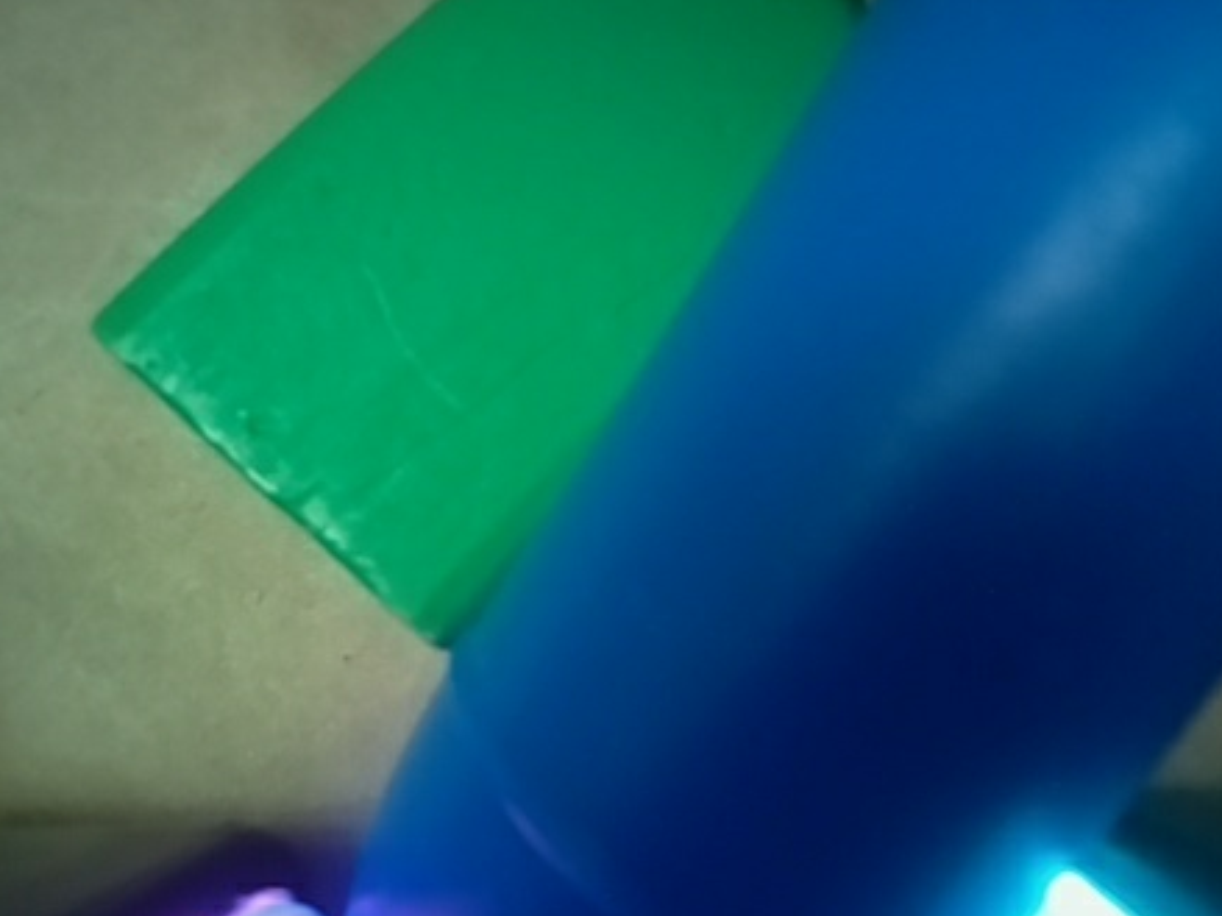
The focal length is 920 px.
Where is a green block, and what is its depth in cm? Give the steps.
Pixel: (410, 318)
Opposite edges: (387, 49), (672, 315)
Apparent size = √((672 - 387)² + (315 - 49)²) = 390 px
Actual size ≈ 2.5 cm
Distance from the camera = focal length · actual size / apparent size = 920 · 2.5 / 390 = 5.9 cm
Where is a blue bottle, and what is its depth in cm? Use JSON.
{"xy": [984, 491], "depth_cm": 4.9}
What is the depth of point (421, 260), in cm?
5.7
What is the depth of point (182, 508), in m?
0.069
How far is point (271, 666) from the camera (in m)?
0.070
